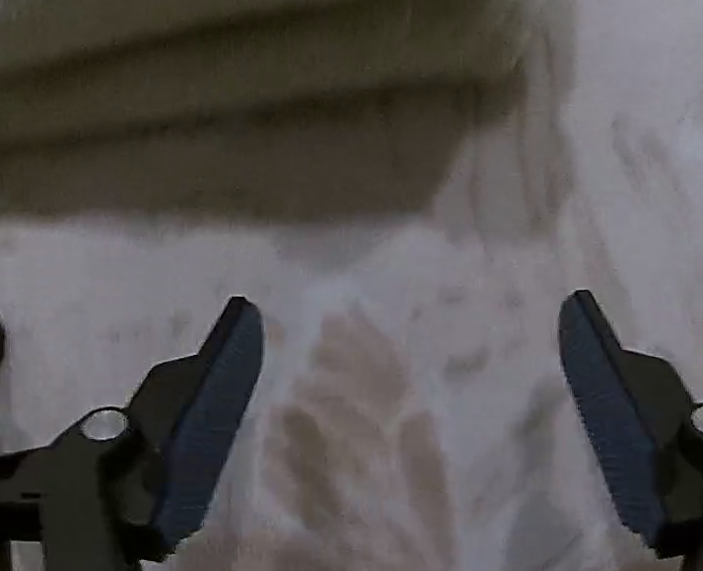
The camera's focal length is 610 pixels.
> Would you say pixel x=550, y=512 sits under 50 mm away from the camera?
No.
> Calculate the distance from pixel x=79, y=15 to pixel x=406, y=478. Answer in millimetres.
138
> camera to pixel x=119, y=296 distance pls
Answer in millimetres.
140
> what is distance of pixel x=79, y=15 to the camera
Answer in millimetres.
138
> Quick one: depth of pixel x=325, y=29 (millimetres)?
139
